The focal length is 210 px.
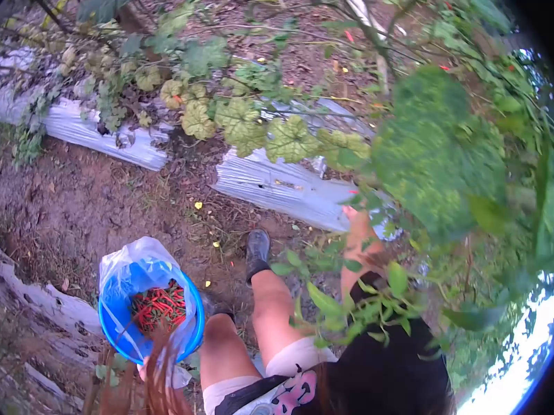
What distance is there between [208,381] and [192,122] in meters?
0.664

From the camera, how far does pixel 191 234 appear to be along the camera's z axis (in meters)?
0.915

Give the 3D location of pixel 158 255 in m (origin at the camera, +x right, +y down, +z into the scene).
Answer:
(-0.255, 0.105, 0.402)

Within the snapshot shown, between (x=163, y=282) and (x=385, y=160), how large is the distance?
1.792 feet

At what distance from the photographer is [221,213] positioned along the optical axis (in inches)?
35.57

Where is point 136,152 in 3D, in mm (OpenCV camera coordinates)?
(-573, -232, 713)

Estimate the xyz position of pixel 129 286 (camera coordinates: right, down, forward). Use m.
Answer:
(-0.344, 0.190, 0.387)

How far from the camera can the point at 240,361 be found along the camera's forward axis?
48.4 cm

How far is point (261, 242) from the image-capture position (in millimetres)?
976

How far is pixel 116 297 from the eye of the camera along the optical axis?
35.0 centimetres

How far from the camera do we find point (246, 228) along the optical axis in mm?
950

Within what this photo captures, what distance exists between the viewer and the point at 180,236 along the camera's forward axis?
0.909 metres

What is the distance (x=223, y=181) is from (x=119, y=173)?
1.644 ft

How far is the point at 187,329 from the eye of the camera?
0.392 m

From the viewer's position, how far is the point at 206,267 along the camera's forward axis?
0.963 m
